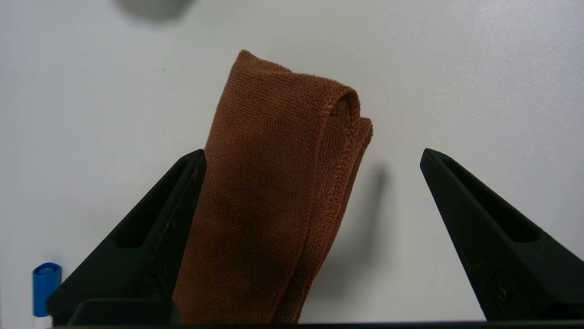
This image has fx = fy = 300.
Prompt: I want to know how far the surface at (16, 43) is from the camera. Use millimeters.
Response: ~220 mm

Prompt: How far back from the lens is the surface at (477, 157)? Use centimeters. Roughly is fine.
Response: ~16 cm

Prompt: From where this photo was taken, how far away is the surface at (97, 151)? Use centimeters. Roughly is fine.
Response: ~22 cm

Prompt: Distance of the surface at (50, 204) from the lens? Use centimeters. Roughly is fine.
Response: ~24 cm

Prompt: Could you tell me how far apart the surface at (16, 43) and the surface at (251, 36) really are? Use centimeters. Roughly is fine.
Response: ~19 cm

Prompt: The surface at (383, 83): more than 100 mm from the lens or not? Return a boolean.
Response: true

